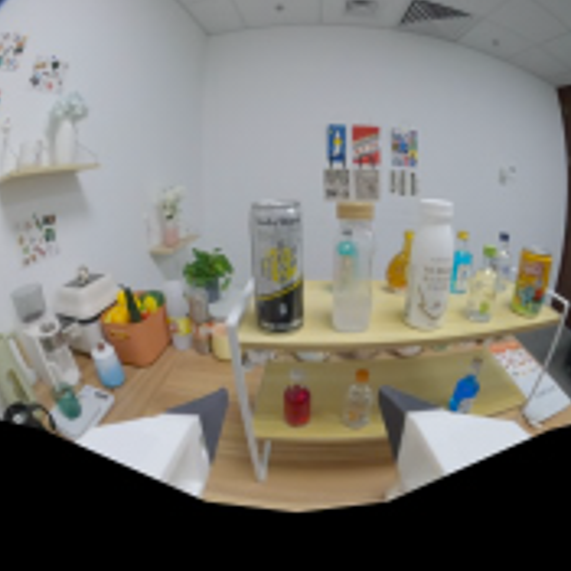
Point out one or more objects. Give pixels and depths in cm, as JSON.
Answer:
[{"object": "white jug", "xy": [429, 265], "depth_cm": 27.8}, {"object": "red bottle", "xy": [298, 402], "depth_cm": 36.8}, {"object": "two-tier rack", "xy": [396, 334], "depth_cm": 30.6}, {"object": "yellow pack", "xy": [530, 282], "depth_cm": 27.6}, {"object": "potted plant", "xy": [207, 278], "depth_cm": 147.2}, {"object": "orange basket", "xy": [135, 334], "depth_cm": 69.9}]

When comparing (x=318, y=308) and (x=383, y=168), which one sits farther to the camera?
(x=383, y=168)

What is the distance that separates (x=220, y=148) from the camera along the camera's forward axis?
1.940 metres

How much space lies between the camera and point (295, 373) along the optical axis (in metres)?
0.365

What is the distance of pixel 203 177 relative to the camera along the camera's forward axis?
80.01 inches

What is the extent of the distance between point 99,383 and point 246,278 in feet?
5.527

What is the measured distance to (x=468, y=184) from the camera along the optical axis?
5.989 feet

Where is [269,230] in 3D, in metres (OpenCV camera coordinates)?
(-0.016, -0.054, 0.274)

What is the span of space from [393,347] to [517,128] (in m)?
2.696

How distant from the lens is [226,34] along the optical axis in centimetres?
156.8

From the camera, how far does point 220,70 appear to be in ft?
5.582

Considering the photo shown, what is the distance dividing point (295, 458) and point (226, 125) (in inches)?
83.37

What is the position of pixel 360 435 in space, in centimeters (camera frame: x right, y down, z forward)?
(10.4, 21.9, 36.0)

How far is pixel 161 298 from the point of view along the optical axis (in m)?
0.839

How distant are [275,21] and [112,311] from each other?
221.6 centimetres

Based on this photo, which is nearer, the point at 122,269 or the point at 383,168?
the point at 122,269

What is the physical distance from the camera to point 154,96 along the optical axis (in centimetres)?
117.6

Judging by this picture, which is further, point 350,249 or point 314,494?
point 314,494
